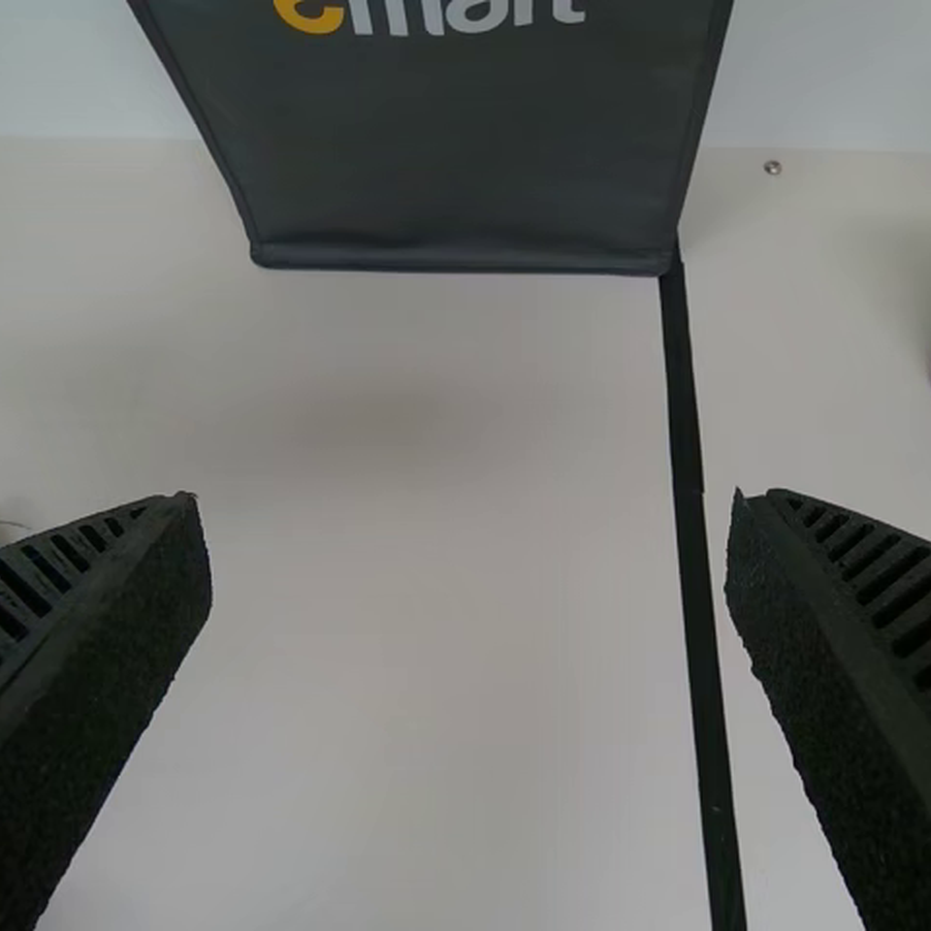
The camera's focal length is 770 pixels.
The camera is 43.2cm above the tabletop.
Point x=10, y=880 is 35.4cm above the tabletop.
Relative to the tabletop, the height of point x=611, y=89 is 14.7cm.
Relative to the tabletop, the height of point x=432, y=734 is 0.0cm.
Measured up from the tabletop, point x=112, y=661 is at 34.5cm.
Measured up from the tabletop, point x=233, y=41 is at 17.2cm.
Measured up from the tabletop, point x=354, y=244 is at 1.6cm.
